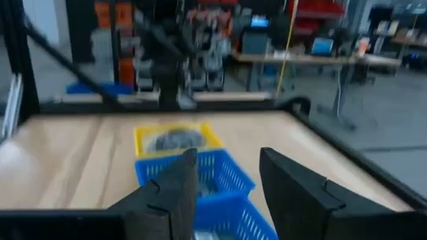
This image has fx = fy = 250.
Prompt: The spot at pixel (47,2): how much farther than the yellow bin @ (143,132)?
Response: It's 317 cm deeper.

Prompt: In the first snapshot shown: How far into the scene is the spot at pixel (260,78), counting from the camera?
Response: Approximately 309 cm.

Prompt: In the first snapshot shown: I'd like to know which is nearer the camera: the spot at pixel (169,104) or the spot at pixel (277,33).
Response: The spot at pixel (169,104) is in front.

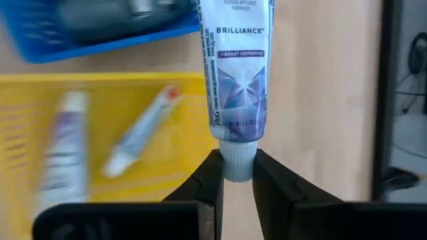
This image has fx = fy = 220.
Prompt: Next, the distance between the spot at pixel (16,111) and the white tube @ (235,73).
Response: I get 17 cm.

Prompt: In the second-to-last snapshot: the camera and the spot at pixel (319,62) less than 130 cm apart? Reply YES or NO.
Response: NO

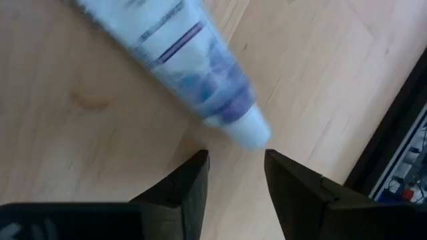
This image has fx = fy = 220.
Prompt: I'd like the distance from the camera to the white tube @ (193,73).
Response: 7 cm or so.

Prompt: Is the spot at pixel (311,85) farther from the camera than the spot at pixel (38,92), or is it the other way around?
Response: The spot at pixel (311,85) lies farther out.

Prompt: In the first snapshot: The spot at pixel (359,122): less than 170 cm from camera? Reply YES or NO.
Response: NO

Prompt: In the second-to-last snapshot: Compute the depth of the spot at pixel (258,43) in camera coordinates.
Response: 8 cm from the camera.

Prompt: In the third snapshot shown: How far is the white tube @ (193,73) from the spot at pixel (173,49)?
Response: Roughly 1 cm.

